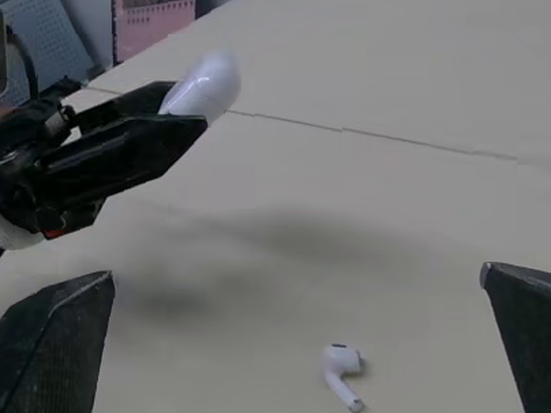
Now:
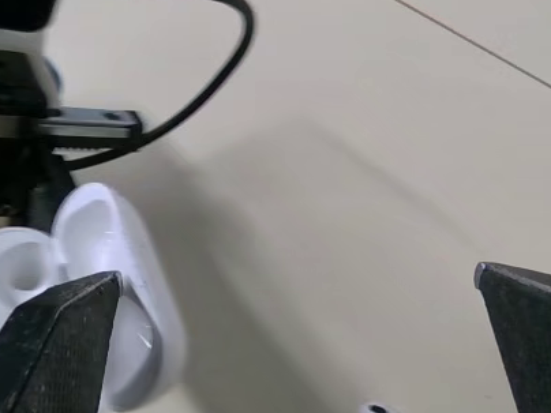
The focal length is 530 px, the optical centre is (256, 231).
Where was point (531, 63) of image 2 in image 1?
[411, 140]
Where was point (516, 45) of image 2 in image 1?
[397, 133]
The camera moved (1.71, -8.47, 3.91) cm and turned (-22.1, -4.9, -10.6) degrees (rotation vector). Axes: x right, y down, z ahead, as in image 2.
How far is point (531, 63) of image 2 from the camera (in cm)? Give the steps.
In image 1: (411, 140)
Lens distortion: small
Corrected for the turn = (411, 140) rotated by (22.1, 4.9, 10.6) degrees = (528, -61)
Disparity in y = -61 - 63 = -124 px
Pixels from centre = -61 - 231 = -292 px
Depth = (focal length * move down - pixels from centre * move ahead) / disparity = (530 * (-8.47) - (-292) * 3.91) / (-124) = (-4489.1 - (-1141.72)) / (-124) = -3347.38 / (-124) = 27.0 cm
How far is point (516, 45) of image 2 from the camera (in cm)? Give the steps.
In image 1: (397, 133)
Lens distortion: small
Corrected for the turn = (397, 133) rotated by (22.1, 4.9, 10.6) degrees = (514, -73)
Disparity in y = -73 - 45 = -118 px
Pixels from centre = -73 - 231 = -304 px
Depth = (focal length * move down - pixels from centre * move ahead) / disparity = (530 * (-8.47) - (-304) * 3.91) / (-118) = (-4489.1 - (-1188.64)) / (-118) = -3300.46 / (-118) = 28.0 cm
